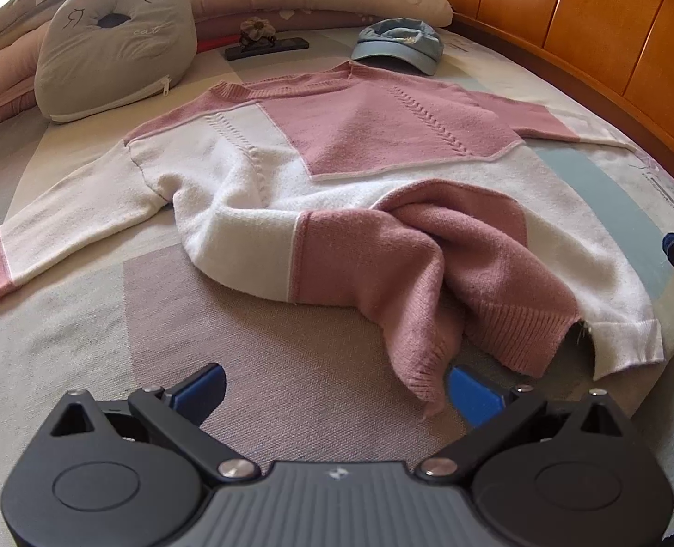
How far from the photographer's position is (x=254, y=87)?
1.358 feet

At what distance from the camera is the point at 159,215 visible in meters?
0.268

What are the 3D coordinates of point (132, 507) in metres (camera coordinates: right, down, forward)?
(-0.036, 0.040, 0.042)

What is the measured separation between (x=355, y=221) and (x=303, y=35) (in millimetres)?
695

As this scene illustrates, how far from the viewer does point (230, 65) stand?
1.659 ft

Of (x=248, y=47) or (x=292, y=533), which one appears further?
(x=248, y=47)

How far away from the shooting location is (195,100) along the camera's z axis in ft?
1.265

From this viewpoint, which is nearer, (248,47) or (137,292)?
(137,292)

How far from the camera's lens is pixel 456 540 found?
0.039 metres

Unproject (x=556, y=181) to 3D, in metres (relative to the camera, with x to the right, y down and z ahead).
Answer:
(0.235, -0.101, 0.307)

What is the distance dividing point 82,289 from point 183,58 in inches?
16.90

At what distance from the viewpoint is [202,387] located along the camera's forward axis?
0.115 m

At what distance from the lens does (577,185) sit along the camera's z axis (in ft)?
1.120

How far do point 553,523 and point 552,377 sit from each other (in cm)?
19.5

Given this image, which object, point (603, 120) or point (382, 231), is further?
point (603, 120)

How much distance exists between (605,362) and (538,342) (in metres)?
0.074

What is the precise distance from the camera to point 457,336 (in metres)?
0.199

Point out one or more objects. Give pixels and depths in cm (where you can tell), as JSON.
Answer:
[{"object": "wooden headboard", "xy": [596, 44]}, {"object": "blue cap", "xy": [397, 44], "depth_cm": 51.5}, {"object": "grey cat cushion", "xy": [115, 44], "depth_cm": 38.0}]
